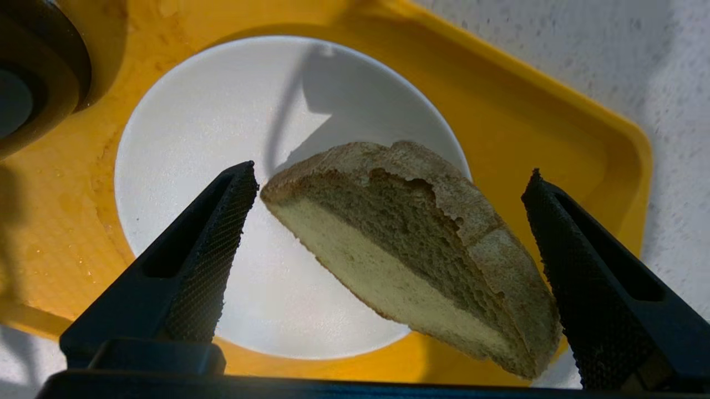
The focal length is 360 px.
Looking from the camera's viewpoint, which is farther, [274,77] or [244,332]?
[244,332]

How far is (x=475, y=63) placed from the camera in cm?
16.7

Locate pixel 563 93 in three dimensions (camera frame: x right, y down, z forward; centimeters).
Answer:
(9.8, -5.0, 16.4)

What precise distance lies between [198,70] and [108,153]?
0.296 feet

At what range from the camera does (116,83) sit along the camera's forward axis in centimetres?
18.8

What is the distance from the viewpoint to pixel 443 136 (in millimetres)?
172

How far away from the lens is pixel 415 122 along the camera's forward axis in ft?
0.555

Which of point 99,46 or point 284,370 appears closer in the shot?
point 99,46

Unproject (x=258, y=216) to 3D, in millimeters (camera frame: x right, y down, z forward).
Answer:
(-52, 9, 195)

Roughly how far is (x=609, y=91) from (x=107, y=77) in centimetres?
25.2

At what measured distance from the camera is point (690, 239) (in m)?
0.206

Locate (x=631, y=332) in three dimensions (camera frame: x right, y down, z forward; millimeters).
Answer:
(56, 27, 71)

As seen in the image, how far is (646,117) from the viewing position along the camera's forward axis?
0.175 m

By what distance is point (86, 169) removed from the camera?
212mm

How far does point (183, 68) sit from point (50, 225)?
0.516 feet

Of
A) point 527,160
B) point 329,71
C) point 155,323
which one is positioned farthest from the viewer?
point 527,160

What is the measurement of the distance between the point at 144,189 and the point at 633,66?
0.815 ft

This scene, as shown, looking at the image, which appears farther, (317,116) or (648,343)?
(317,116)

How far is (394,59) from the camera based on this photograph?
175 mm

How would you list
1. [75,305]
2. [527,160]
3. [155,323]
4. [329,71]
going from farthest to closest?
[75,305] → [527,160] → [329,71] → [155,323]

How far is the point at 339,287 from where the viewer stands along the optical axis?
8.39 inches

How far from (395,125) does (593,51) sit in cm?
9.4

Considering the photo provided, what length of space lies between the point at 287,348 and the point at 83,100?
188 mm
